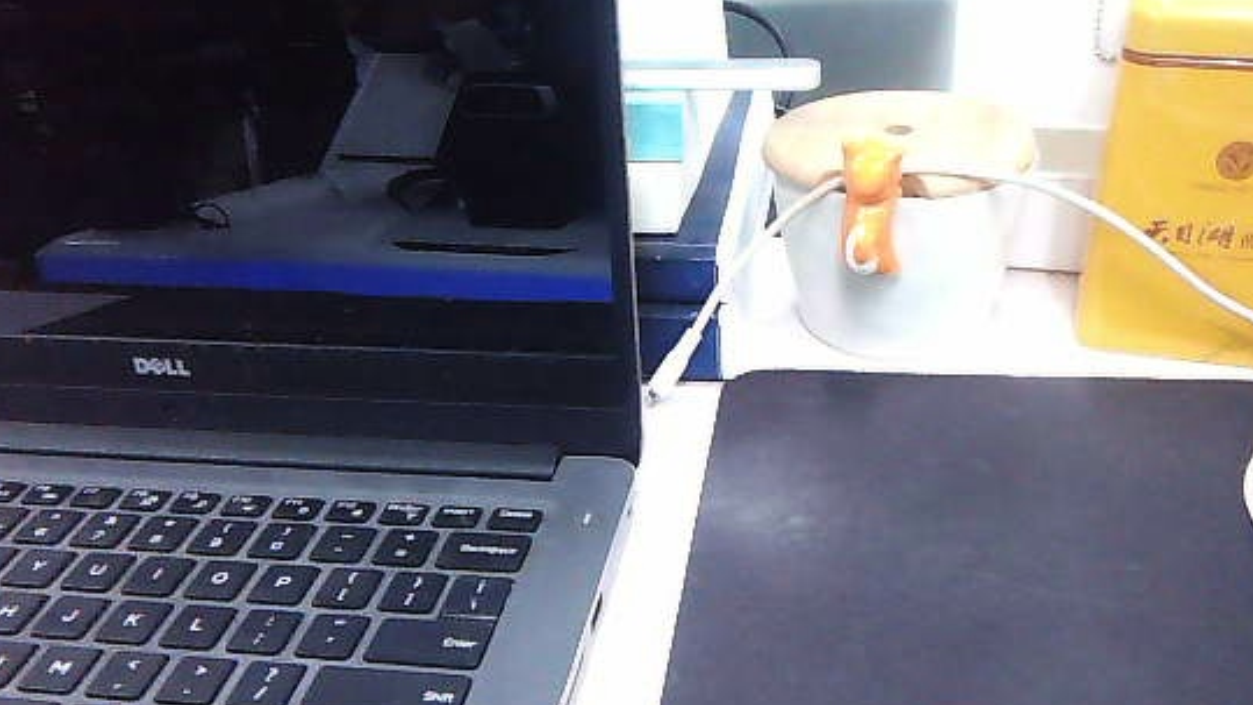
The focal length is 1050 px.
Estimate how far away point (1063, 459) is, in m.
0.358
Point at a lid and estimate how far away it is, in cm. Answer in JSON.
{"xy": [940, 129], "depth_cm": 40.8}
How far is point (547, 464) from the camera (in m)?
0.341
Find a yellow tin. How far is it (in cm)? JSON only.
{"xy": [1251, 75], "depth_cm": 35.4}
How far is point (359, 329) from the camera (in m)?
0.333
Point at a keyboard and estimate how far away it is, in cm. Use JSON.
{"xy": [154, 624], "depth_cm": 28.5}
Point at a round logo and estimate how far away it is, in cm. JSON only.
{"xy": [1240, 159], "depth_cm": 37.0}
